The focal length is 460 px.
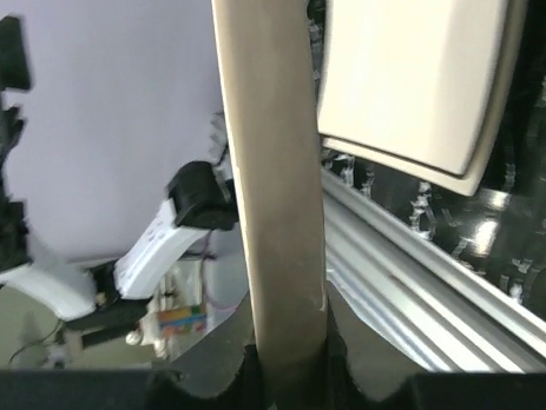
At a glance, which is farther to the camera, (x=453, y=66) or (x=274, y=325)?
(x=453, y=66)

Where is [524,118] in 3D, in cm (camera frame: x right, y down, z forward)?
(17.1, -5.9, 30.6)

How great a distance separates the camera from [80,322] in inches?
28.29

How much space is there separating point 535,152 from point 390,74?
13.7 cm

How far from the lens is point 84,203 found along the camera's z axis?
89.9cm

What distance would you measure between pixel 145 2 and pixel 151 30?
4.3 cm

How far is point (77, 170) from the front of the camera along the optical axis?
2.850 feet

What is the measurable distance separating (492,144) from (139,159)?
0.724m

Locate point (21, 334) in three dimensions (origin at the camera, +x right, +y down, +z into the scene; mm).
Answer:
(-520, 269, 971)

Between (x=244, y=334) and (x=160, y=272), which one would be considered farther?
(x=160, y=272)

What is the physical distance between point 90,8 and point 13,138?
416 mm

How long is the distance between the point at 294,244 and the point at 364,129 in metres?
0.362

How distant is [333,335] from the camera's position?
93mm

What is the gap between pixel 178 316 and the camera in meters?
1.091

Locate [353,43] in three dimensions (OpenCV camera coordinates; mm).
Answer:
(75, -150, 430)

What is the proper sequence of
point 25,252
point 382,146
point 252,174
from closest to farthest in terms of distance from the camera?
point 252,174 < point 382,146 < point 25,252

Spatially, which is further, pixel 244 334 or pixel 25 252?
pixel 25 252

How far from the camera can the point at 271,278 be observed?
0.084 m

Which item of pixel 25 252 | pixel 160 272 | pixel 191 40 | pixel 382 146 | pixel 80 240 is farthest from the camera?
pixel 80 240

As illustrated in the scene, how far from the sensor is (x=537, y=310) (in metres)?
0.306

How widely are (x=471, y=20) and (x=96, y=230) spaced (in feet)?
2.650

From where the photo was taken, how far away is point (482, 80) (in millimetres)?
301

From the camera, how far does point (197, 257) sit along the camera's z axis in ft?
3.551
